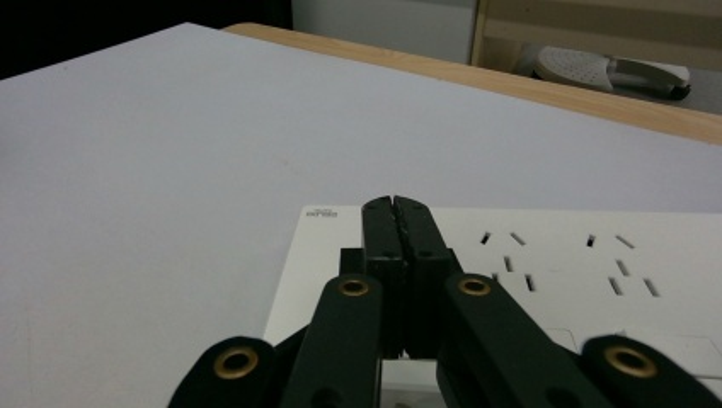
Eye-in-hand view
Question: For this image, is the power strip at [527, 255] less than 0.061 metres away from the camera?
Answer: No.

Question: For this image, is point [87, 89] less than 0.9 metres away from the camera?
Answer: Yes.

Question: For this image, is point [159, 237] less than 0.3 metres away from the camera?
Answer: Yes.

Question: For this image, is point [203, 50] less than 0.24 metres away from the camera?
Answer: No.

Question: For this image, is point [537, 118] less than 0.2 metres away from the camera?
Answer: No.

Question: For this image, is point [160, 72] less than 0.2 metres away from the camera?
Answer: No.

